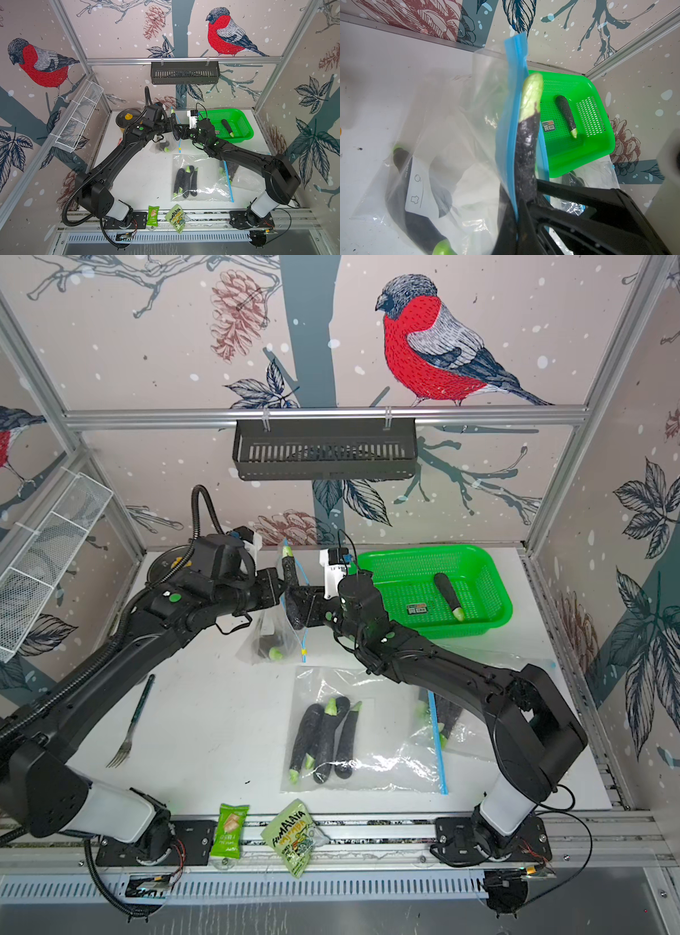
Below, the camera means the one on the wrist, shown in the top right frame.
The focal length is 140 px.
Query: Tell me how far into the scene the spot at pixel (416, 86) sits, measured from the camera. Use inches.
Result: In this image, the depth of the spot at pixel (416, 86) is roughly 13.3 in.
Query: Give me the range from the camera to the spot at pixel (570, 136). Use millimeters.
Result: Measured from the camera, the spot at pixel (570, 136) is 522 mm away.
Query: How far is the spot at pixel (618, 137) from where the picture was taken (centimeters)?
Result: The depth of the spot at pixel (618, 137) is 63.7 cm.
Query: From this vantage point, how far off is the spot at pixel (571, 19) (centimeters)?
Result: The range from the camera to the spot at pixel (571, 19) is 44.9 cm.
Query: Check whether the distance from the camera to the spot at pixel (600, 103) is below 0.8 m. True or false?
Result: True
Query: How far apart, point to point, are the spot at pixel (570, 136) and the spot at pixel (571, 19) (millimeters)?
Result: The segment joining the spot at pixel (570, 136) and the spot at pixel (571, 19) has a length of 364 mm.
